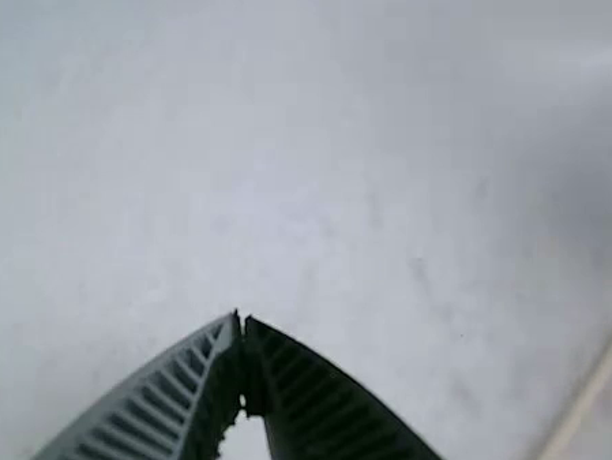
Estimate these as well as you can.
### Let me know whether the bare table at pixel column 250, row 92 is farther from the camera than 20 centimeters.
yep

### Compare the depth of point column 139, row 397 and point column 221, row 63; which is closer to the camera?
point column 139, row 397

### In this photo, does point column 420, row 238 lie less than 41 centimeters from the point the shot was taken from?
yep

